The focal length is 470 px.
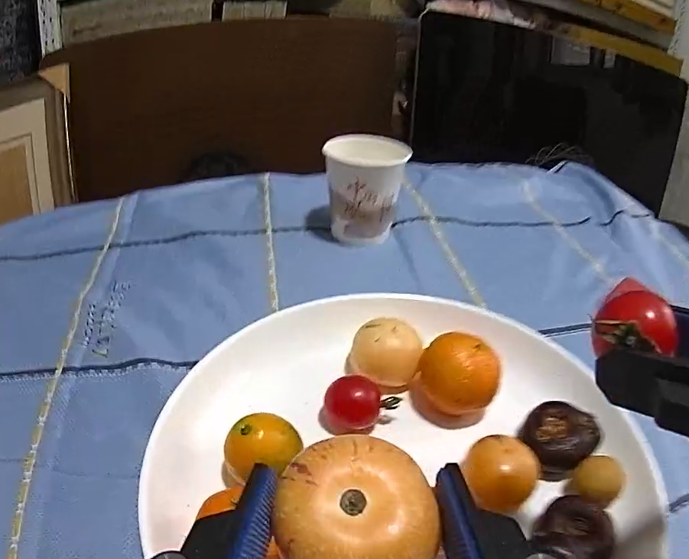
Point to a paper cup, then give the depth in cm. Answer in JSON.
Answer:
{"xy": [366, 186], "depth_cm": 37.6}

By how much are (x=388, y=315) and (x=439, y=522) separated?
0.649ft

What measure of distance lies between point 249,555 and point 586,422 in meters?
0.21

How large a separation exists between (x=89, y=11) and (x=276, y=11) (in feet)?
1.55

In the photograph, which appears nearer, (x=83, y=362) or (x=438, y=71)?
(x=83, y=362)

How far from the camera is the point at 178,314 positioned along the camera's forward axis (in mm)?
326

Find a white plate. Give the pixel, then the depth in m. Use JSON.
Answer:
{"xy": [201, 438], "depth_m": 0.210}

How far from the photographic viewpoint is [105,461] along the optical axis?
0.22m

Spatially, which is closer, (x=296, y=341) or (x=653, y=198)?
(x=296, y=341)

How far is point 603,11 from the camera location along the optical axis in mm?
1124

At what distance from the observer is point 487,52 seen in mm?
1064

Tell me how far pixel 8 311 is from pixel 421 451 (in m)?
0.34

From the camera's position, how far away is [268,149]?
1.16 meters

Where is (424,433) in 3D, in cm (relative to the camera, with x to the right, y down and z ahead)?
(4.3, 8.3, 24.3)

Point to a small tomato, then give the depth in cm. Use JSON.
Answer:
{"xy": [352, 403], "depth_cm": 23.0}

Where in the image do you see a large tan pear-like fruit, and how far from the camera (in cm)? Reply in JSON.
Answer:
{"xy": [358, 519], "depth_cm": 9.4}

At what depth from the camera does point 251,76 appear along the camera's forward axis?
106.4 cm

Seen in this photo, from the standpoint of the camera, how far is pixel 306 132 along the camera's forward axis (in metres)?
1.16

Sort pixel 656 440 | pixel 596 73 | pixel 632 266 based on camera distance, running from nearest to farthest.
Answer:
pixel 656 440
pixel 632 266
pixel 596 73

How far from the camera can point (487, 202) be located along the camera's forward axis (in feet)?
1.67

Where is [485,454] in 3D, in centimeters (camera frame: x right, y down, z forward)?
(6.6, 8.0, 20.1)
